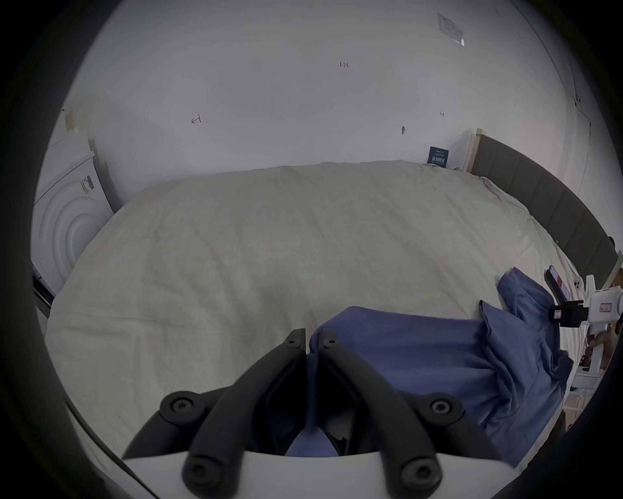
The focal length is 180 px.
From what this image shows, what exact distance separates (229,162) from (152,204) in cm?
38.8

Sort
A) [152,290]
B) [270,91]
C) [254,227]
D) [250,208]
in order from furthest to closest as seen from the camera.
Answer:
1. [270,91]
2. [250,208]
3. [254,227]
4. [152,290]

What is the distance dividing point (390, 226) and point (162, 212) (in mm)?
647

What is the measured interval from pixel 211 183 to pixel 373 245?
2.025ft

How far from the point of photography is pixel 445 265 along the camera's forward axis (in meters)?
0.299

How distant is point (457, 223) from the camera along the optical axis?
40.6cm

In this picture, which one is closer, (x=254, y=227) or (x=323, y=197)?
(x=254, y=227)

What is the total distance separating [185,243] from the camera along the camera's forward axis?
0.340 metres

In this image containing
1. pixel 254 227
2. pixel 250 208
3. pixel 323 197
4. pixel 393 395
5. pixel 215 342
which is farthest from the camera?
pixel 323 197

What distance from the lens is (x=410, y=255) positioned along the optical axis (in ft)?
1.046

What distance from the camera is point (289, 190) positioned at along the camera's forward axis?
1.705ft

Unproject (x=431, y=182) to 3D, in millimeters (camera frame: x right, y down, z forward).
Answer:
(483, -272, 610)

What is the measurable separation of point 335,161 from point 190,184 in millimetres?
661

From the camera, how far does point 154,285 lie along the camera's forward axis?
0.254m

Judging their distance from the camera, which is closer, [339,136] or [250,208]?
[250,208]

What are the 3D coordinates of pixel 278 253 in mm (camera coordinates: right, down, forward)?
(-58, 7, 320)

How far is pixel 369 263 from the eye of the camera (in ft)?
1.000

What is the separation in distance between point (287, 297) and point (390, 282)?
0.536ft

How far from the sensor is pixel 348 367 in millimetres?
69

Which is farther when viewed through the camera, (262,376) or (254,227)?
(254,227)

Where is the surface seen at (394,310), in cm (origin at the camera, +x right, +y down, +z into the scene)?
(11.9, 8.6, 24.0)

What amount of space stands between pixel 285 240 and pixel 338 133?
66.8 cm

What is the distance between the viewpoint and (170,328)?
20.3 centimetres
